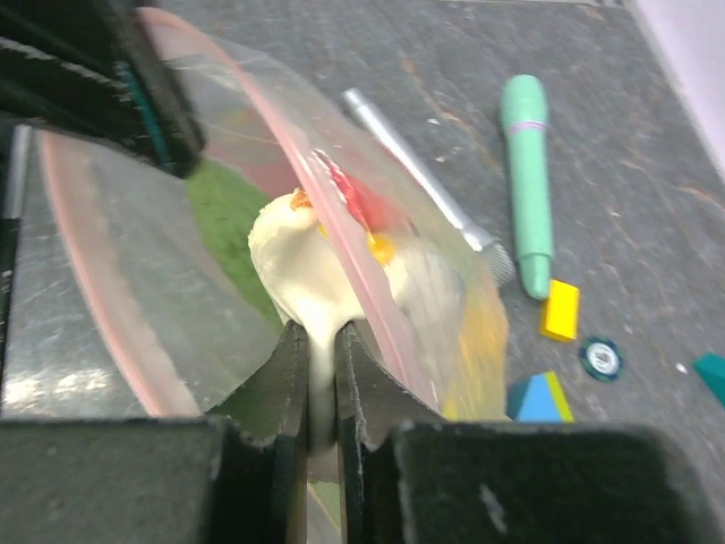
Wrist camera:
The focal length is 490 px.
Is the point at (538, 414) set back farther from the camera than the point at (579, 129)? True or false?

false

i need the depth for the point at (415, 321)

0.153 m

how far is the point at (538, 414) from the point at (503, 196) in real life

0.214 m

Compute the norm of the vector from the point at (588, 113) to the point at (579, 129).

0.029 m

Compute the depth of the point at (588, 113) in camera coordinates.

0.561 m

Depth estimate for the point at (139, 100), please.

0.140 m

